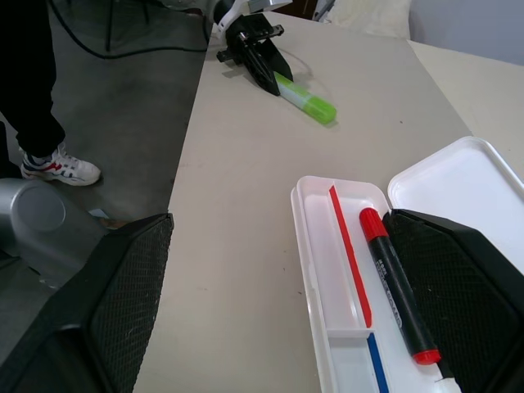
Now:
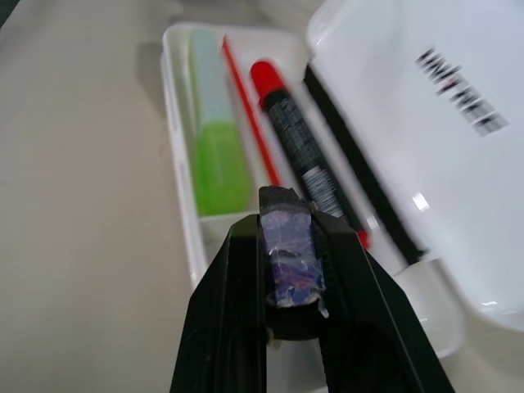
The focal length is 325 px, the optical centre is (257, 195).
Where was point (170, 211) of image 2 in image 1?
[305, 318]
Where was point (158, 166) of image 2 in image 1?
[293, 281]
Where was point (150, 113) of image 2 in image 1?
[282, 235]
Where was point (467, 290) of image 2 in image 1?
out of view
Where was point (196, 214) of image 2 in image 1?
[321, 322]
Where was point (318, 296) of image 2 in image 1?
out of view
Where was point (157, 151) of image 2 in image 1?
[291, 269]
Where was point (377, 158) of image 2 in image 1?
hidden
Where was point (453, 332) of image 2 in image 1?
out of view
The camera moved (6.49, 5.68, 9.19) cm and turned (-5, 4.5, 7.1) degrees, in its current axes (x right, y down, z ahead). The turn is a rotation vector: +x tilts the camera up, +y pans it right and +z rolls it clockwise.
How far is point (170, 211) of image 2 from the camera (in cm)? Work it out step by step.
Match in image 1: (305, 318)
Lens distortion: small
Corrected for the turn = (305, 318) rotated by (5, -4.5, -7.1) degrees = (291, 281)
Shift in x = 291 - 170 = 121 px
Pixels from centre = 291 - 257 = 34 px
Depth = (focal length · move right - pixels from centre · move ahead) / shift = (325 · 6.49 - 34 · 9.19) / 121 = (2109.25 - 312.46) / 121 = 1796.79 / 121 = 14.8 cm
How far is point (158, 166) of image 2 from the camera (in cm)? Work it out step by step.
Match in image 1: (293, 281)
Lens distortion: small
Corrected for the turn = (293, 281) rotated by (5, -4.5, -7.1) degrees = (275, 247)
Shift in x = 275 - 158 = 117 px
Pixels from centre = 275 - 257 = 18 px
Depth = (focal length · move right - pixels from centre · move ahead) / shift = (325 · 6.49 - 18 · 9.19) / 117 = (2109.25 - 165.42) / 117 = 1943.83 / 117 = 16.6 cm
